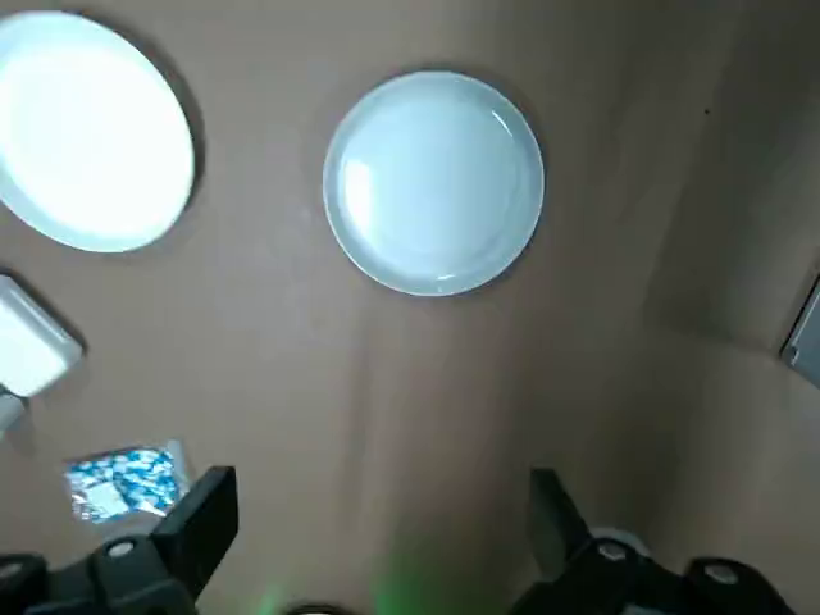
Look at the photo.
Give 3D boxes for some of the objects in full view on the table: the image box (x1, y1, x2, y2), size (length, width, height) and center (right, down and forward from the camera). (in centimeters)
white plate: [324, 72, 545, 296], [18.0, 17.9, 1.6], [2.0, -10.1, 42.7] cm

